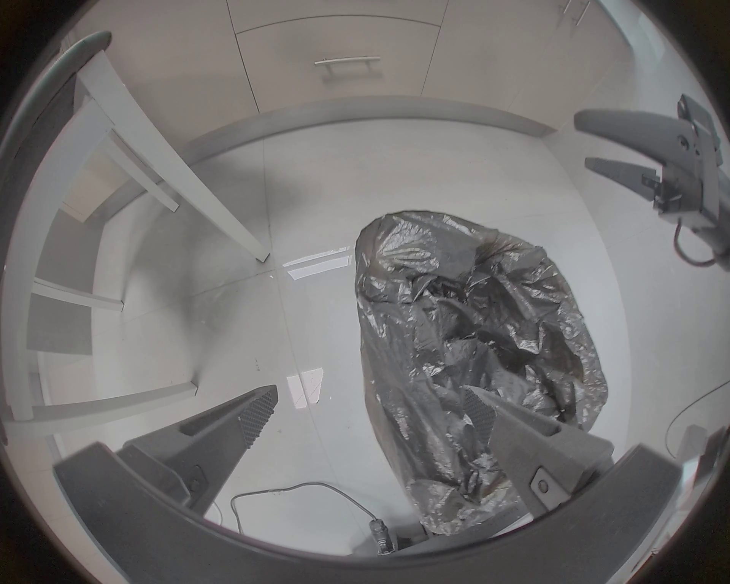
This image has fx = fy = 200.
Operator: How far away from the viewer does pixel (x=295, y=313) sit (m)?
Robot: 0.374 m
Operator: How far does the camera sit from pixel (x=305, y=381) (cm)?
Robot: 34.7 cm
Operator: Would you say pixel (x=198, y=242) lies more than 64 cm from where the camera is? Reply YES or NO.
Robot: NO
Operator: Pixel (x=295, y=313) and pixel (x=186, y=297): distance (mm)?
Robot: 280 mm
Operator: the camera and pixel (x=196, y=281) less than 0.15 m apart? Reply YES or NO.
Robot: NO
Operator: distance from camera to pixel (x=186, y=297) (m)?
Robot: 0.360 m
